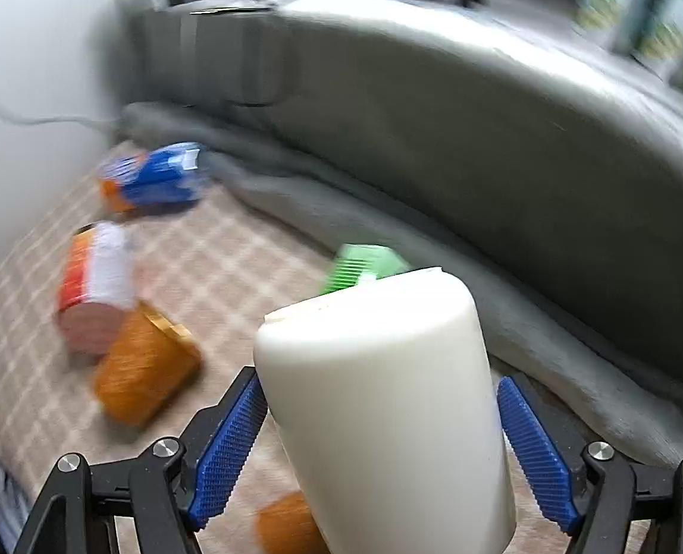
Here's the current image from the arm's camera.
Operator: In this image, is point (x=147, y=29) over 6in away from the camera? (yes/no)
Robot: yes
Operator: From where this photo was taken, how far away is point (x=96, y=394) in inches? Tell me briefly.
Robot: 8.8in from the camera.
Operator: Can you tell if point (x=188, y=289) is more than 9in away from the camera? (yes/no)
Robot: yes
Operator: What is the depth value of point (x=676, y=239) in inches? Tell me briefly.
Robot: About 5.8in from the camera.
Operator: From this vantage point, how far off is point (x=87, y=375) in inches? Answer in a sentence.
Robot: It's about 11.2in away.
